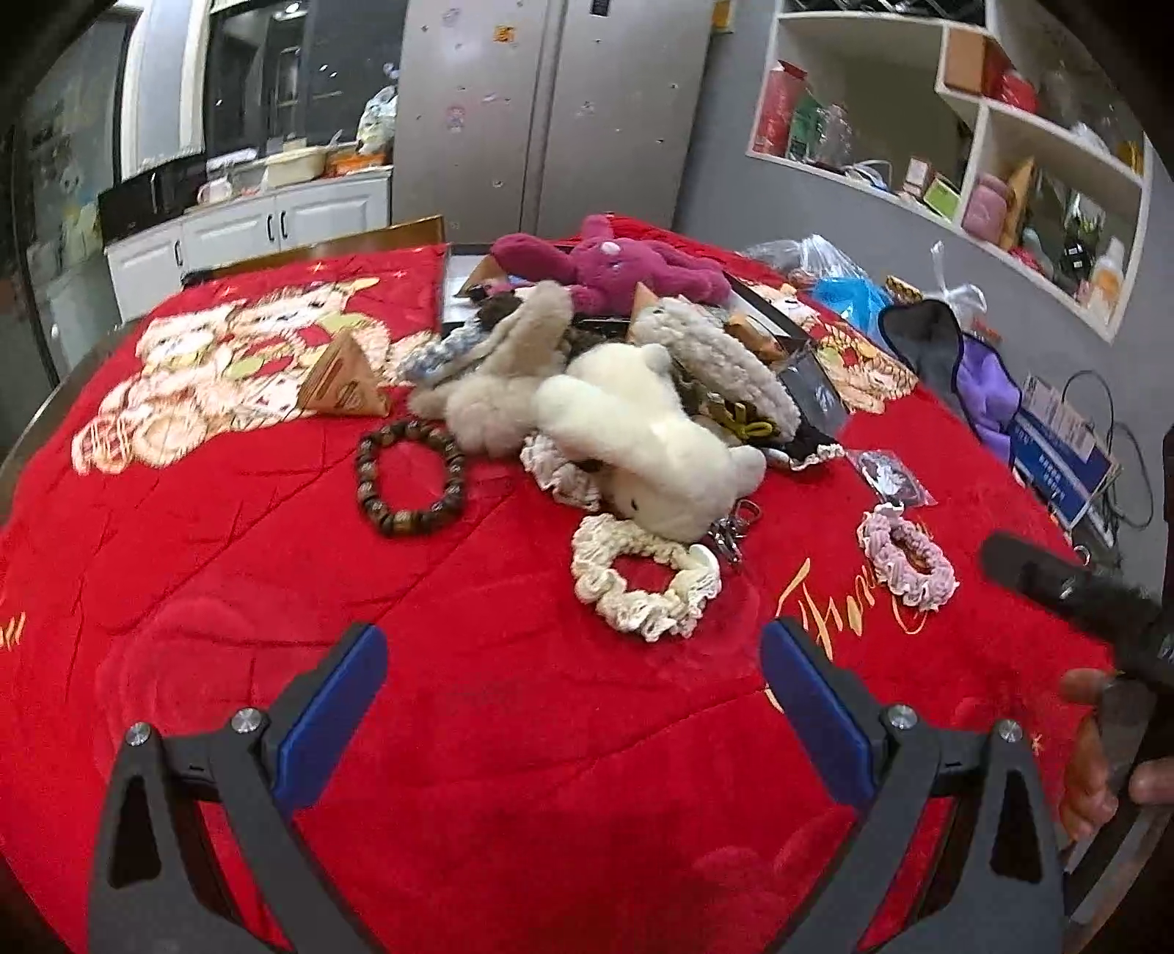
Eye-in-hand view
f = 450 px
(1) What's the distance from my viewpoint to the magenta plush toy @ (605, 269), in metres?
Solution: About 0.354 metres.
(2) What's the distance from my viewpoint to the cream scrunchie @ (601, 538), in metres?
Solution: About 0.179 metres.
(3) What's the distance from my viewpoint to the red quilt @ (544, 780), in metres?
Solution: About 0.128 metres.
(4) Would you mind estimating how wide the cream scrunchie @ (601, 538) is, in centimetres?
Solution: roughly 5.4 centimetres
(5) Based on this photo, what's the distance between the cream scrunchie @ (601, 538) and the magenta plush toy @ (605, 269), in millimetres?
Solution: That's roughly 273 millimetres.
